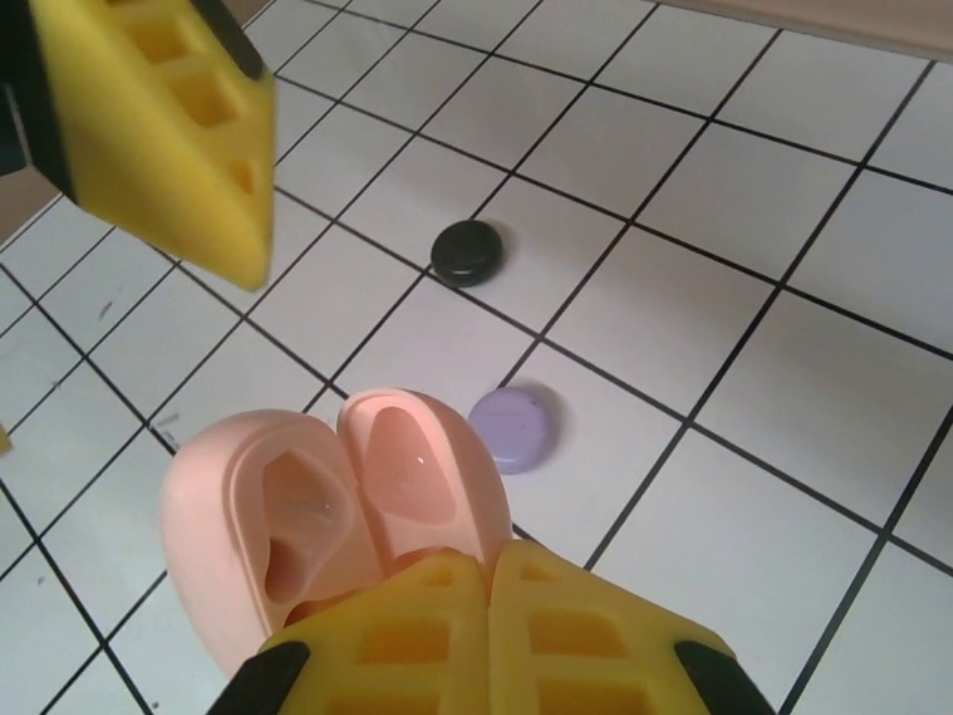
the open pale pink charging case @ <329, 508> is the destination; in depth from the camera, the closed lavender case @ <514, 429> goes closer
the depth move for the open pale pink charging case @ <329, 508> to reach the closed black case @ <469, 250>, relative to the camera, is farther
If the robot picked up the open pale pink charging case @ <329, 508>, it would carry it to the closed lavender case @ <514, 429> by moving it to the right in the frame.
Sliding the open pale pink charging case @ <329, 508> over to the closed black case @ <469, 250> would move it in the image in this vertical direction: up.
The way the closed lavender case @ <514, 429> must go, vertically in the frame, to land at the closed black case @ <469, 250> is up.
